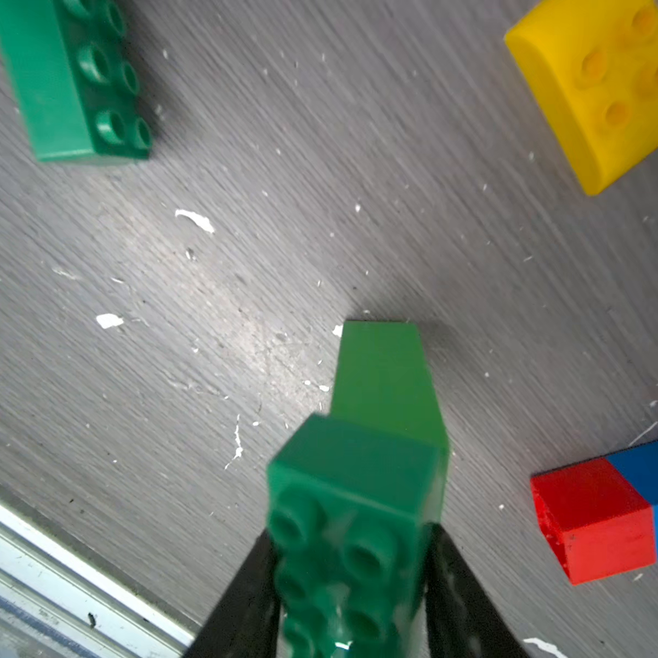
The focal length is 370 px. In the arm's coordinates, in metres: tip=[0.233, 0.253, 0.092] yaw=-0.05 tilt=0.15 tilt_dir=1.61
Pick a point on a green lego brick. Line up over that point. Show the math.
Green lego brick: pixel (73, 76)
Where the gripper would land: (366, 391)
Offset right in the picture ≈ -0.085 m
Offset up in the picture ≈ 0.109 m
Picture right, in the arm's axes = (cos(yaw), sin(yaw)) = (cos(-0.05), sin(-0.05)) = (0.999, -0.050)
Picture up, in the arm's axes = (-sin(yaw), cos(yaw)) = (0.050, 0.999)
Move = offset right × picture right + offset up × picture up = -0.085 × (0.999, -0.050) + 0.109 × (0.050, 0.999) = (-0.079, 0.113) m
Target = tip + move = (0.233, 0.253) + (-0.079, 0.113) = (0.154, 0.366) m
Distance to move = √((-0.079)² + 0.113²) = 0.138 m
Lined up before moving (within 0.02 m)? 0.138 ≥ 0.02, so no
